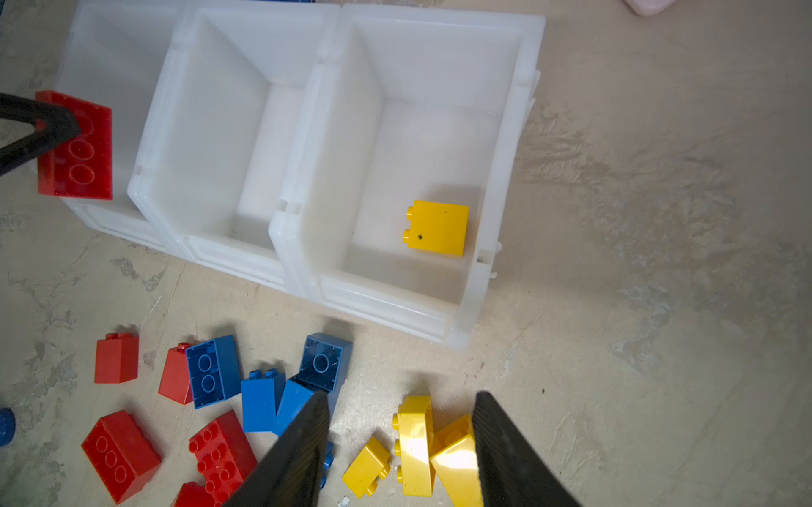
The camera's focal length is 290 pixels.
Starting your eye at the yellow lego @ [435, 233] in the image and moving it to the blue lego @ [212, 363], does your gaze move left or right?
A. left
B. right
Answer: A
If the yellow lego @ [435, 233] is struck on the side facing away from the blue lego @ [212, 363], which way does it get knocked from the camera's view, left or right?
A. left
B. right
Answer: A
